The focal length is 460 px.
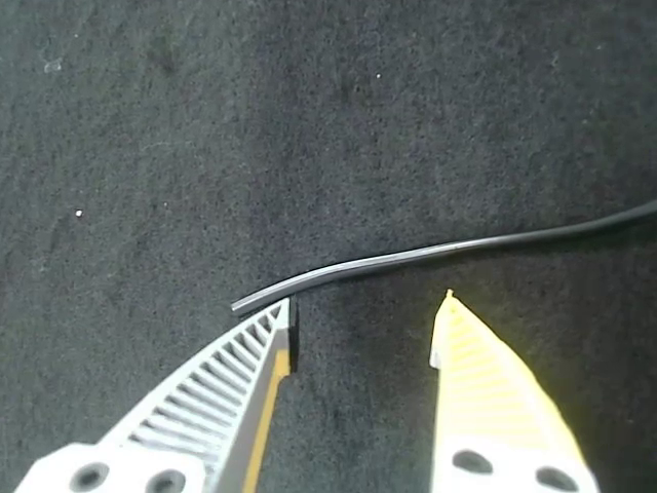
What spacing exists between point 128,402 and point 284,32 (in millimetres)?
178

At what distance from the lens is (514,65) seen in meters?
0.160

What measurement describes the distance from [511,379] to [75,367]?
210 mm

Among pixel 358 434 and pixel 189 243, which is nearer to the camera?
pixel 358 434

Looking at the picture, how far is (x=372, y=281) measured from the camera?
171 mm

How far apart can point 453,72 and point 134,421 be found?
0.488 ft

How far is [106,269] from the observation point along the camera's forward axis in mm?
224

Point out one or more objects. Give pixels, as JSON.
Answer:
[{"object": "thin black cable", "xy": [431, 252]}]

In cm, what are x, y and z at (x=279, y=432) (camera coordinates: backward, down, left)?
(-18.1, 7.3, 1.9)

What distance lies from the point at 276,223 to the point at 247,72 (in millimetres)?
68

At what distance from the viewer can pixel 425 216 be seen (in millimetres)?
167

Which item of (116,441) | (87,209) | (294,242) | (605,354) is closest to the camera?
(116,441)

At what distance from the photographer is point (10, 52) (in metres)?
0.268

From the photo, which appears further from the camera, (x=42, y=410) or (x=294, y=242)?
(x=42, y=410)

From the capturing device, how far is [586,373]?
0.143m

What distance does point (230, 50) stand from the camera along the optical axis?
0.676ft

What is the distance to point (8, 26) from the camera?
0.272 meters

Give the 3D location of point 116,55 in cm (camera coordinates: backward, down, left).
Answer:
(-23.3, -9.5, 10.6)
